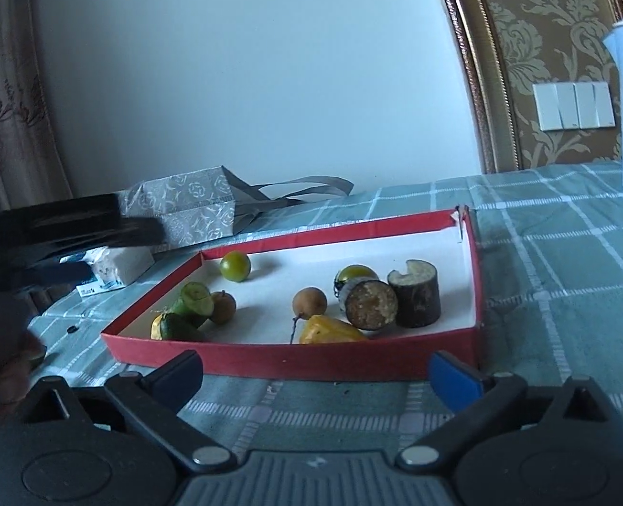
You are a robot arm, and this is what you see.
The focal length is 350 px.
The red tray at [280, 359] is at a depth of 210 mm.
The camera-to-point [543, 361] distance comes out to 166 mm.
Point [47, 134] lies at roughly 962 mm from the camera.
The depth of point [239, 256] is 389 mm.
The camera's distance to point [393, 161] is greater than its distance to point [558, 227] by 443 mm.
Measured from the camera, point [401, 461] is 54 mm away.
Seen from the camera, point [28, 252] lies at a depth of 133 mm.
